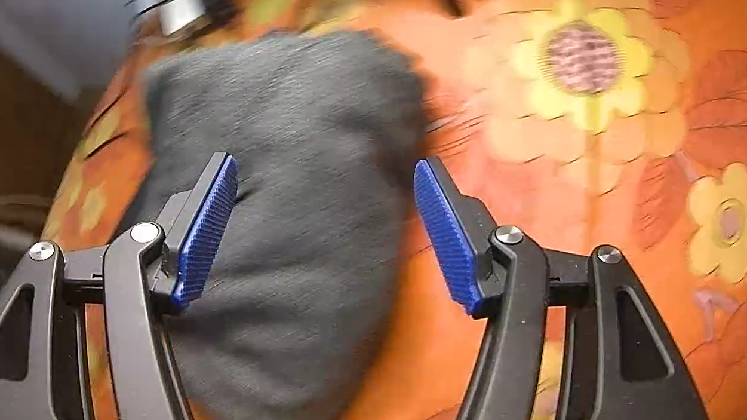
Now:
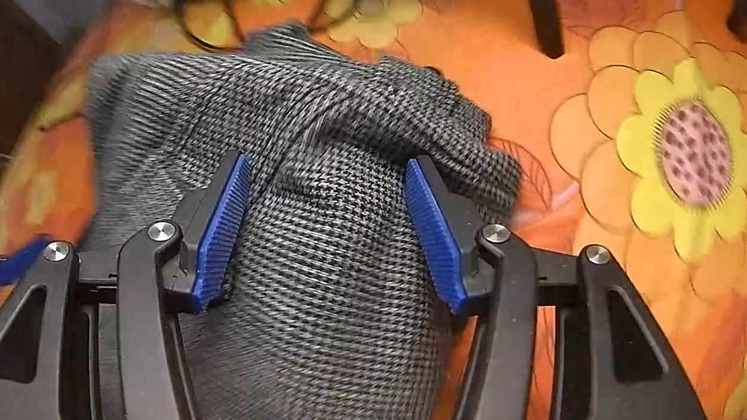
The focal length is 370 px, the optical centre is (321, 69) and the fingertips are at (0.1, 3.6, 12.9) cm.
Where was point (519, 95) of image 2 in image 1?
[436, 46]
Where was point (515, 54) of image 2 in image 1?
[432, 21]
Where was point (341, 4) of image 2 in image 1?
[313, 13]
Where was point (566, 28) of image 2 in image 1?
out of view
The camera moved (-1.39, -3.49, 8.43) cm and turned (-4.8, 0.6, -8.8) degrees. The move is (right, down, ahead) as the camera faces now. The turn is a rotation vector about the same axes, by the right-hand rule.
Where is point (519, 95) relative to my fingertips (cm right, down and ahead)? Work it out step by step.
Same point in image 1: (436, 46)
Lens distortion: too large to triangulate
Estimated depth ≈ 15.0 cm
Right of the camera ≈ 8.9 cm
Down from the camera ≈ 1.2 cm
Offset = (right, down, depth) - fingertips = (8.9, 1.2, 15.0) - (0.1, 3.6, 12.9) = (8.8, -2.4, 2.1) cm
Between the fingers? no
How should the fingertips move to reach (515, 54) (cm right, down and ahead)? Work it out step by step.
Same point in image 1: (432, 21)
Lens distortion: too large to triangulate
Estimated depth ≈ 16.3 cm
Right of the camera ≈ 9.5 cm
Down from the camera ≈ -0.8 cm
Offset = (right, down, depth) - fingertips = (9.5, -0.8, 16.3) - (0.1, 3.6, 12.9) = (9.4, -4.4, 3.4) cm
Between the fingers? no
